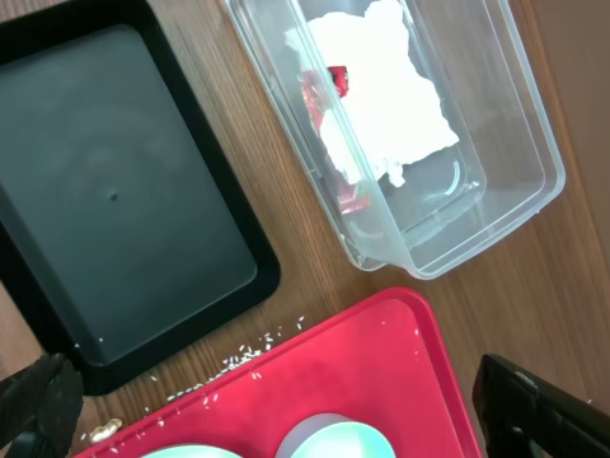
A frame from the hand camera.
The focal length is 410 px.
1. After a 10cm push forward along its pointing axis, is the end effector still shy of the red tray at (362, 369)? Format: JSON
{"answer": true}
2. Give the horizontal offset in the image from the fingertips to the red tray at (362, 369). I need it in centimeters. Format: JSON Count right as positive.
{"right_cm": 8.7}
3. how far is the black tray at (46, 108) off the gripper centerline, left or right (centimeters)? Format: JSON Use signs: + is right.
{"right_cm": -18.5}
